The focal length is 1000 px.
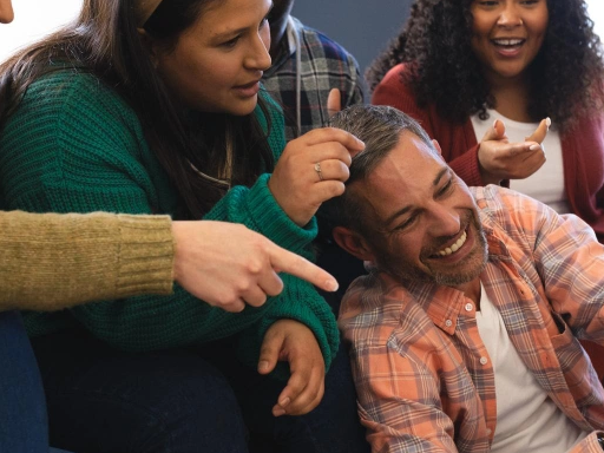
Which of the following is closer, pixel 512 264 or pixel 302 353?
pixel 302 353

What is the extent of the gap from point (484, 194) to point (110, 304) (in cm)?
73

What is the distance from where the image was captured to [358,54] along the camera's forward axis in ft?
12.7

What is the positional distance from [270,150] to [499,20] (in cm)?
88

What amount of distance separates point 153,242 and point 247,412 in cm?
42

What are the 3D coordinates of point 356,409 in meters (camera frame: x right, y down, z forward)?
(0.08, 0.27, 1.47)

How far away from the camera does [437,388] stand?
4.82 feet

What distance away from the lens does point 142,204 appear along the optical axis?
1.41 meters

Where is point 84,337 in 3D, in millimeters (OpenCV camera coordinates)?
(-316, 162, 1446)

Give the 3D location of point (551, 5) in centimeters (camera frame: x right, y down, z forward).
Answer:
(58, -52, 238)

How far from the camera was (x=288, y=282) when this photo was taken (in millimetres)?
1471

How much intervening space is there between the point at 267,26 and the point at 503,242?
533 mm

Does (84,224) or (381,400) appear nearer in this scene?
(84,224)

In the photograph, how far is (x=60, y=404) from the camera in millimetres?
1324

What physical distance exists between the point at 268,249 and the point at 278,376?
1.19 feet

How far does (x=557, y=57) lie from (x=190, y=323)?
1384 mm

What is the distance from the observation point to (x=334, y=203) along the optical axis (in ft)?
5.35

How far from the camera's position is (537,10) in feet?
7.73

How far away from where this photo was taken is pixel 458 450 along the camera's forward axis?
153 cm

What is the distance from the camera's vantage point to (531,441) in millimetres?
1569

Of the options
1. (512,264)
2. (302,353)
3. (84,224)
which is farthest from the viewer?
(512,264)

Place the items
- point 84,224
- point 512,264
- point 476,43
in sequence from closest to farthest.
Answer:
1. point 84,224
2. point 512,264
3. point 476,43
